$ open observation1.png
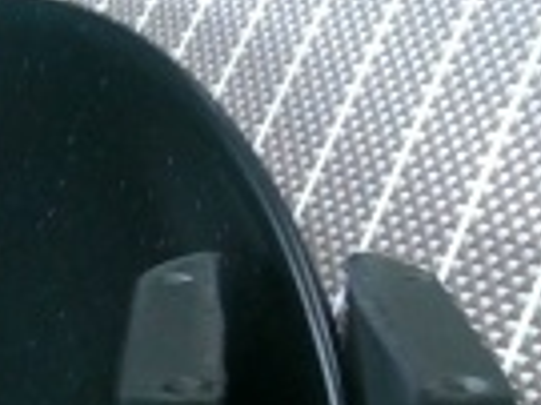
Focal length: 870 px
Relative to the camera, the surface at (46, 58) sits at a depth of 0.160 m.
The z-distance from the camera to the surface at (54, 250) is 0.148 m.
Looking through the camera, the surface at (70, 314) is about 0.136 m away.
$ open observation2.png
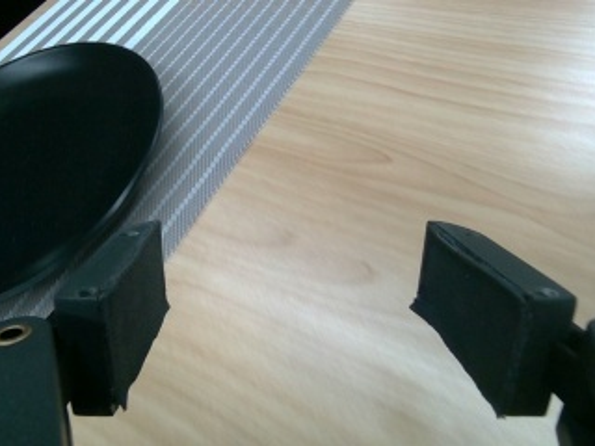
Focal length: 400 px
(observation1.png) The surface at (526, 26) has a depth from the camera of 0.130 m.
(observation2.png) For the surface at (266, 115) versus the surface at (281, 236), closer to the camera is the surface at (281, 236).
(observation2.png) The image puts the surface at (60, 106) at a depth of 0.279 m.
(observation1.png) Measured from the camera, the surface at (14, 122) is 0.165 m away.
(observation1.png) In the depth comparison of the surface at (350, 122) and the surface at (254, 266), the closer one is the surface at (254, 266).
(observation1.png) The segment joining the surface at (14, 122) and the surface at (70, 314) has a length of 0.047 m.
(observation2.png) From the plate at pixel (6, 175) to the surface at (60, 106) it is 0.063 m.
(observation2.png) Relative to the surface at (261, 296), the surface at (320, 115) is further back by 0.050 m.
